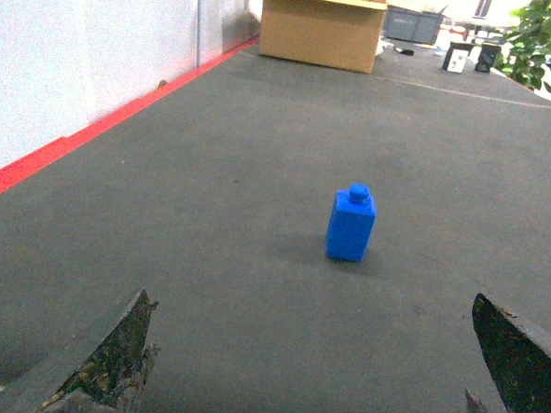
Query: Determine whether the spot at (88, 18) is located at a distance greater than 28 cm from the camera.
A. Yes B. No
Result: A. Yes
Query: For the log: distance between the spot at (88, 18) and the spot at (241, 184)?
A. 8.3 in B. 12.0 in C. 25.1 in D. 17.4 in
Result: D. 17.4 in
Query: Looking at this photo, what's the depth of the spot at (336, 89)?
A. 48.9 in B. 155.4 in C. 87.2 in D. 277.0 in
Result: A. 48.9 in
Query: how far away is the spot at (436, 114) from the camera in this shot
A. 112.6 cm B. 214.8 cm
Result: A. 112.6 cm
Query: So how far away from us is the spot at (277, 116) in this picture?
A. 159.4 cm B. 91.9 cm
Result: B. 91.9 cm
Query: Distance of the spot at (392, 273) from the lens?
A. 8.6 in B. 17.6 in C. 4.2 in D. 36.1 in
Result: B. 17.6 in
